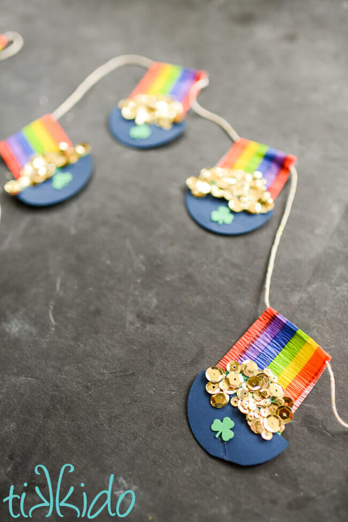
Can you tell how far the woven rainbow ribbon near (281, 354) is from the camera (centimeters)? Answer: approximately 27.7 cm
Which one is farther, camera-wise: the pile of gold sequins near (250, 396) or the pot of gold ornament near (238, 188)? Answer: the pot of gold ornament
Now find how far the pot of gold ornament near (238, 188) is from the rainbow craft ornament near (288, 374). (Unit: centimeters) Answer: approximately 10.7 cm
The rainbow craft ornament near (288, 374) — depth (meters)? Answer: approximately 0.272 m
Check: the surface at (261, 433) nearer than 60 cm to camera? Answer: yes
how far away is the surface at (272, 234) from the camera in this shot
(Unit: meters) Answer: approximately 0.313 m
